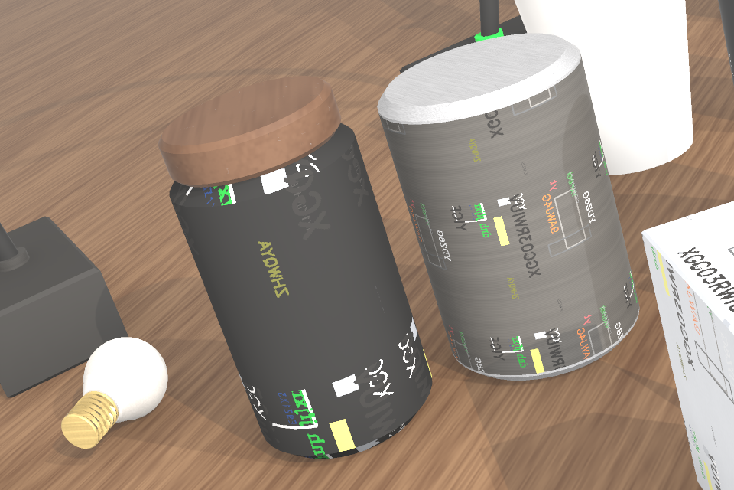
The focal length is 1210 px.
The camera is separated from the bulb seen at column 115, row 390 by 482 millimeters.
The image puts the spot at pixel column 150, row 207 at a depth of 753 millimeters.
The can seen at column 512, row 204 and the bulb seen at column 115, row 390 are 181 millimeters apart.
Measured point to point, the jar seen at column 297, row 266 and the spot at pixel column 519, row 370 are 96 millimeters apart.
